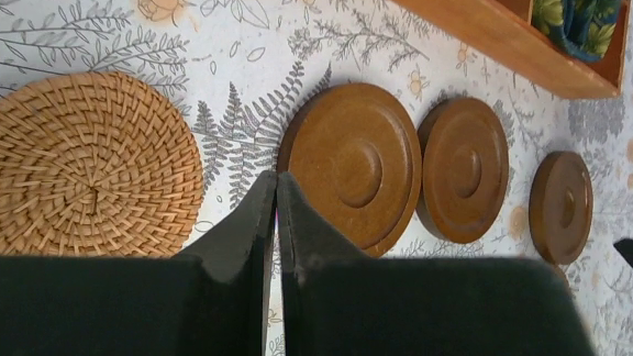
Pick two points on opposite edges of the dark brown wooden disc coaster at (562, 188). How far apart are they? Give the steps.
True span ≈ 10.5 cm
Edge pixels: (561, 152), (561, 264)
Span in the image = 264 - 152 = 112 px
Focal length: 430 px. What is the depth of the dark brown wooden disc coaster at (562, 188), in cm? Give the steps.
Distance = focal length × true span / span in the image = 430 × 10.5 / 112 = 40.3 cm
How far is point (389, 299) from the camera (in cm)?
3.2
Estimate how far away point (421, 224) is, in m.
0.303
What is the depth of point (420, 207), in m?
0.294
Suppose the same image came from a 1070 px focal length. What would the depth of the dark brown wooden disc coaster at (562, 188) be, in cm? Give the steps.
Distance = focal length × true span / span in the image = 1070 × 10.5 / 112 = 100.3 cm
